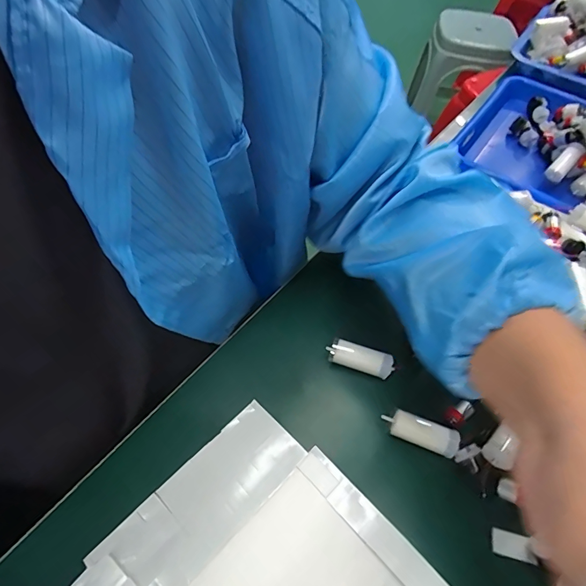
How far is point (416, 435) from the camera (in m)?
0.309
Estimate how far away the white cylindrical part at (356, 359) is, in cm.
34.9
